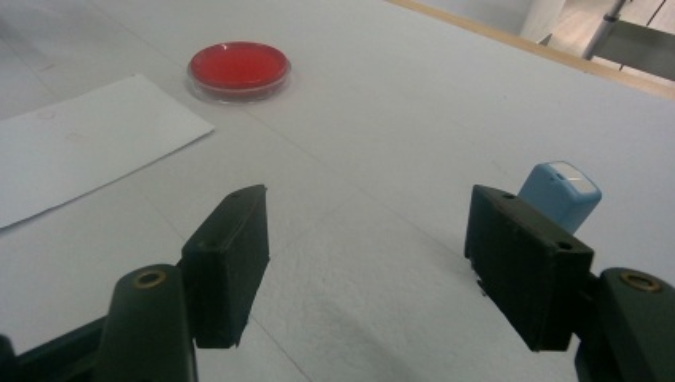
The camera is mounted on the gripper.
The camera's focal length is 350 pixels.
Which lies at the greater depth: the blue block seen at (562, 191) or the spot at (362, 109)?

the spot at (362, 109)

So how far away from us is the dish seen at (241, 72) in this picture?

roughly 26.9 cm

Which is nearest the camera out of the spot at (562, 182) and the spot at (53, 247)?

the spot at (562, 182)

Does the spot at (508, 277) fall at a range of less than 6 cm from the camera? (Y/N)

N

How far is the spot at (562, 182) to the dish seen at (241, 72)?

roughly 23.0 cm

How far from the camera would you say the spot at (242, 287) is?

roughly 7.8 cm

